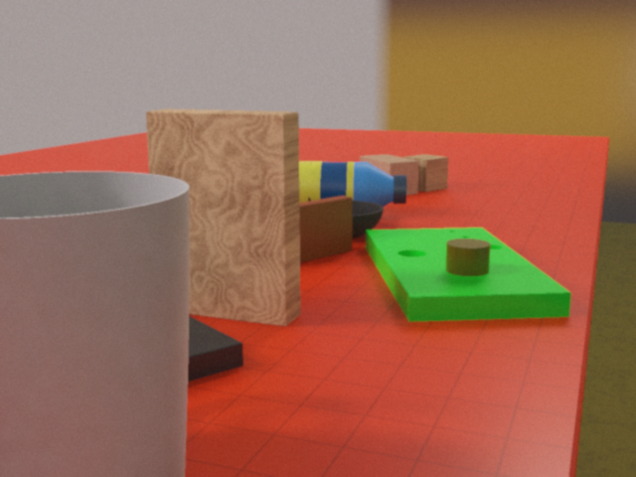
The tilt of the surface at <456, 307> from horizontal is 90 degrees.
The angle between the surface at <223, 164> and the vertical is 0 degrees.
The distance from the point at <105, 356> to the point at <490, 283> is 31.2 cm.
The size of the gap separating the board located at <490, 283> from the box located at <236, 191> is 6.6 cm.
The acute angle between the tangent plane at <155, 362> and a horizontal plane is 87 degrees.
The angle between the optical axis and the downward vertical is 77 degrees.
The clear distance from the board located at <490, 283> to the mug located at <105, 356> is 17.1 cm.
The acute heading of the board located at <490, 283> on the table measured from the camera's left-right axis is 85 degrees.
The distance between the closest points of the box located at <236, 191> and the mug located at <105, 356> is 11.0 cm.
